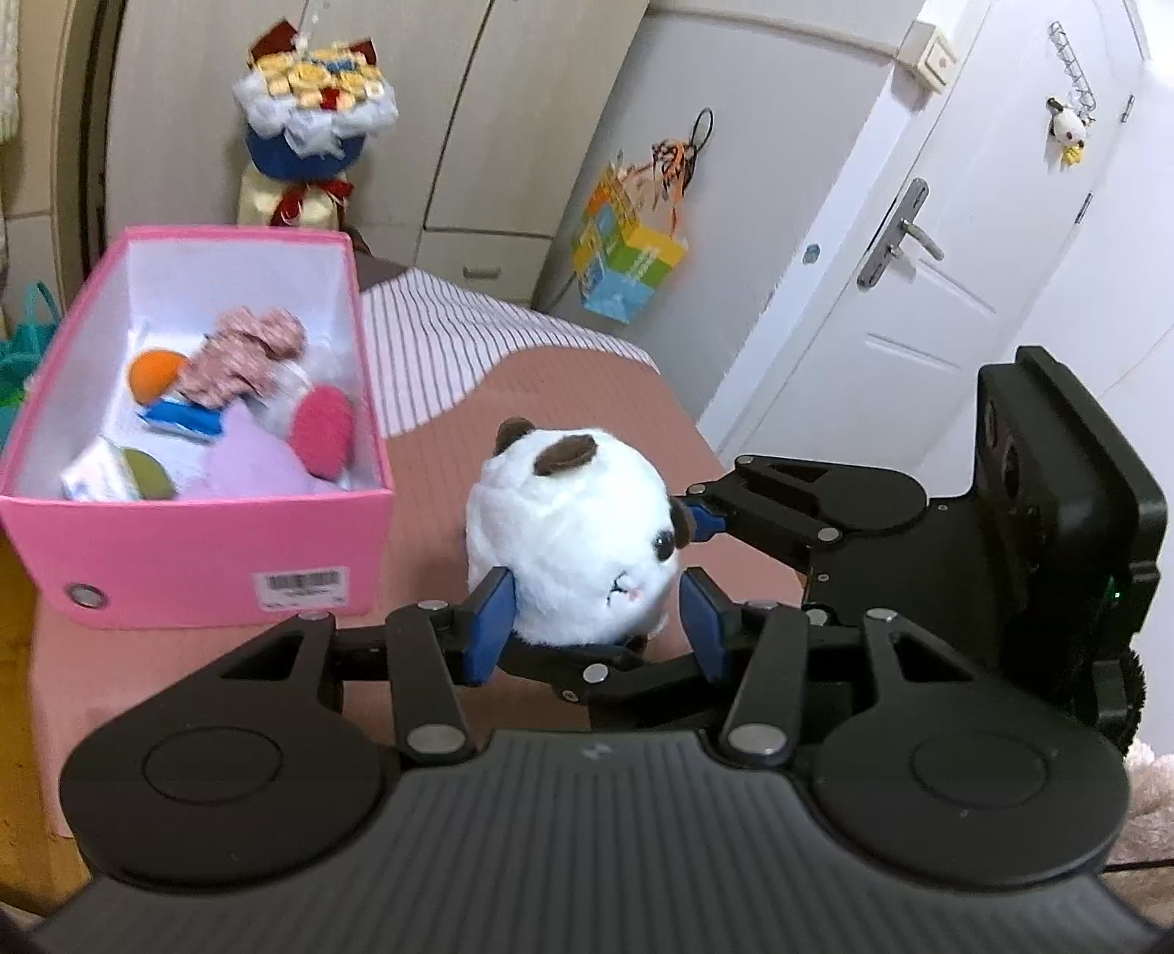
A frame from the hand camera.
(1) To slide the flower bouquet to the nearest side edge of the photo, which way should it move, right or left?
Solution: Left
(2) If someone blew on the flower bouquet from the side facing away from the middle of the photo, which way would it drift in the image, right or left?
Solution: Right
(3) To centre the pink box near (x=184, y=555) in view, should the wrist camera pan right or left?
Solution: Left
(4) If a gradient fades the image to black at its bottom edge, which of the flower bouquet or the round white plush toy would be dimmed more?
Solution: The round white plush toy
